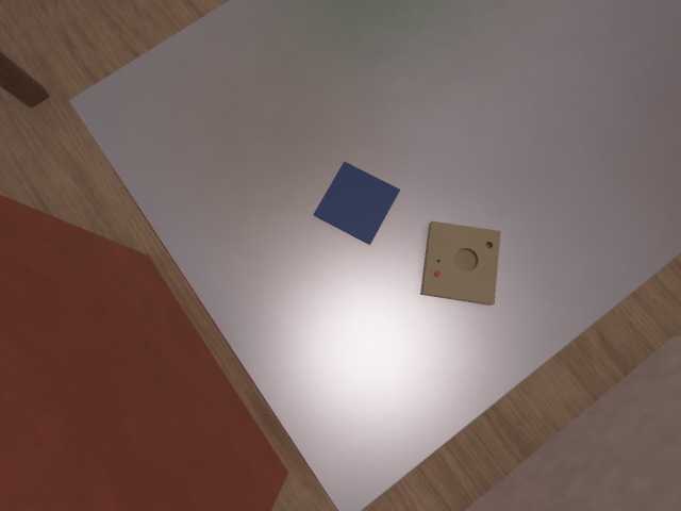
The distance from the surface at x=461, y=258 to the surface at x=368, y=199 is 14.7 centimeters.
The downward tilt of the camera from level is 78°.
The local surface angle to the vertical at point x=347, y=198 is 90°.
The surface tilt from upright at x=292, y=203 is 90°.
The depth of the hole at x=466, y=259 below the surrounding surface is 1.1 centimeters.
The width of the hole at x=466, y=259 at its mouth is 3.1 centimeters.
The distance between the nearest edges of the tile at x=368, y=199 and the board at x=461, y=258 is 5.7 centimeters.
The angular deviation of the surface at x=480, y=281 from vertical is 90°.
